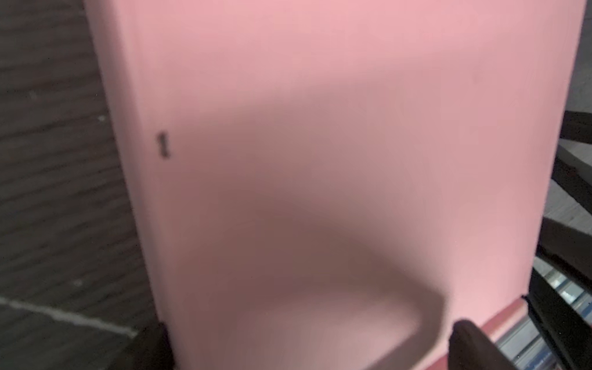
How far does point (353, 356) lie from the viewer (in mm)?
95

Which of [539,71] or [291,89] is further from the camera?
[539,71]

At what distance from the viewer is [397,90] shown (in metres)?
0.070

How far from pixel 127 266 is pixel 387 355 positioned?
0.066m

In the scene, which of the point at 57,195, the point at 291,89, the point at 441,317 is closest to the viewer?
the point at 291,89

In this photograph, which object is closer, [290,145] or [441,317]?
[290,145]

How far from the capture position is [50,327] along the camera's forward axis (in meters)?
0.095

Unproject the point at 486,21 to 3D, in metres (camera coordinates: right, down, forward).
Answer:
(0.038, -0.031, 0.073)

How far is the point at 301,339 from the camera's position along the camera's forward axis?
0.281ft

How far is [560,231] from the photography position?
0.120 meters

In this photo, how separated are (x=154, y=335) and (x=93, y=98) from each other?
51mm

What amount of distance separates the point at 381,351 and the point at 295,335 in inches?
1.04

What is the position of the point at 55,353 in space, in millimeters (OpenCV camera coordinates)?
(-55, 35, 98)

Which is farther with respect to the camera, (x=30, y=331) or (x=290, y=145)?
(x=30, y=331)

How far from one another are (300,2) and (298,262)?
45mm

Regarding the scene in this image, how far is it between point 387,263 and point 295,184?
3.2cm

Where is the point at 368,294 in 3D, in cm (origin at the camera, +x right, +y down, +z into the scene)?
(1.6, 2.2, 9.0)

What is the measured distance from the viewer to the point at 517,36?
79mm

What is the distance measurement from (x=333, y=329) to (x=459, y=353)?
1.16 inches

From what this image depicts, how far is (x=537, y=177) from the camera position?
10.3cm

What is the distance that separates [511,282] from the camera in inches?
4.58

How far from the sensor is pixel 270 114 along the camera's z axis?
0.204ft

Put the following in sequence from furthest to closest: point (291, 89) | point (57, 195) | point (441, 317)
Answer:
point (441, 317) > point (57, 195) > point (291, 89)
